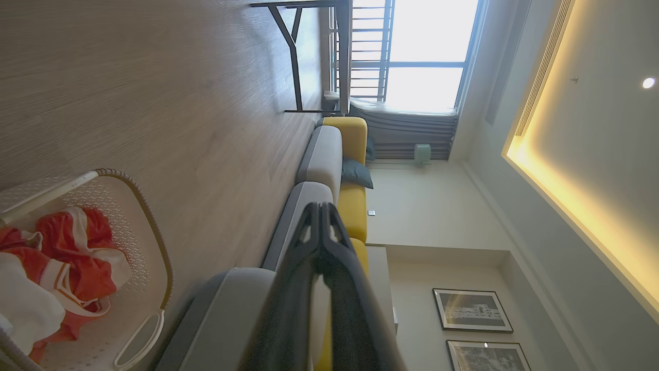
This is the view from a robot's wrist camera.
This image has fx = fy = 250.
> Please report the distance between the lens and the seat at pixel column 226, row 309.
~67.9 cm
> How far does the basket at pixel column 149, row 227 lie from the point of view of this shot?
~44.9 cm
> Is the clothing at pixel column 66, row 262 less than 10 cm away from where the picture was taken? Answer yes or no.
No
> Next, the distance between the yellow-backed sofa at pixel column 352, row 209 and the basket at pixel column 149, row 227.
~221.5 cm
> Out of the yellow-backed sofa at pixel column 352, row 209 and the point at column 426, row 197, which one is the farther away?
The point at column 426, row 197
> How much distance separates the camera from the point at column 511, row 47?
~300.6 cm
